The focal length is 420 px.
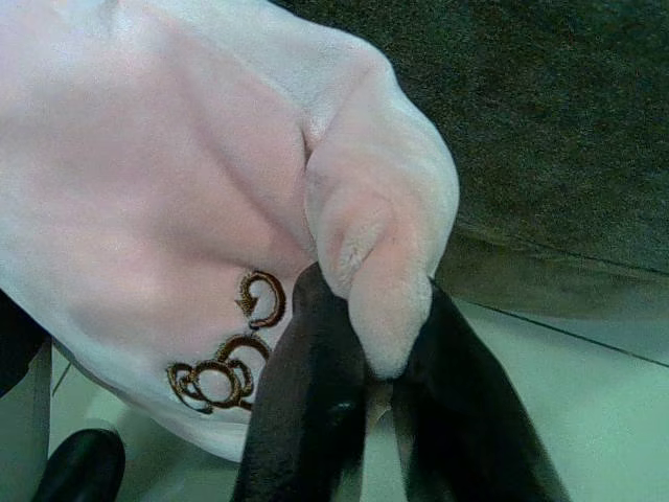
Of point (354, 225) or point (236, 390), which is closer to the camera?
point (354, 225)

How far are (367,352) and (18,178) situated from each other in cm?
9.7

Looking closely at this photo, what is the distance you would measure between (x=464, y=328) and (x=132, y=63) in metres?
0.09

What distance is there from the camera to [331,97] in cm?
9.6

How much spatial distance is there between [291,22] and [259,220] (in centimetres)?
4.6

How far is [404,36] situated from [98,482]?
0.48 meters

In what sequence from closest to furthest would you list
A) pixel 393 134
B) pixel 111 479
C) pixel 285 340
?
pixel 285 340
pixel 393 134
pixel 111 479

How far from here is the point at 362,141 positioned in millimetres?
85

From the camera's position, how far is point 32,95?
0.10m

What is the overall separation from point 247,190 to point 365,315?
1.96 inches

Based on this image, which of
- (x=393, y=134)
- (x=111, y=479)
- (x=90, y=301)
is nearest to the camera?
(x=393, y=134)

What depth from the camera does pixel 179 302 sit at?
10.7 centimetres

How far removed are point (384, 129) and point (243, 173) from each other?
0.03 m

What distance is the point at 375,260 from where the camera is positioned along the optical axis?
0.07 m

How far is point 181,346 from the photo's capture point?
0.11 meters

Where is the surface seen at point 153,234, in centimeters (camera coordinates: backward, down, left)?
(-10.4, -0.3, 4.4)

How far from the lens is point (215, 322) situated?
10.9cm

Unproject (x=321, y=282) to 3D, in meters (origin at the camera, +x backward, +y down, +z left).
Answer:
(-0.078, 0.007, 0.002)

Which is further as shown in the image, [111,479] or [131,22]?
[111,479]

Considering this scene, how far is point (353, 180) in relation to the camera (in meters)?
0.08

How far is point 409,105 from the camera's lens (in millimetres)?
93

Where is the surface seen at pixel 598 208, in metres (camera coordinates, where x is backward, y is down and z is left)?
(-0.163, -0.015, -0.103)

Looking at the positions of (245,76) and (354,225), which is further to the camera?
(245,76)
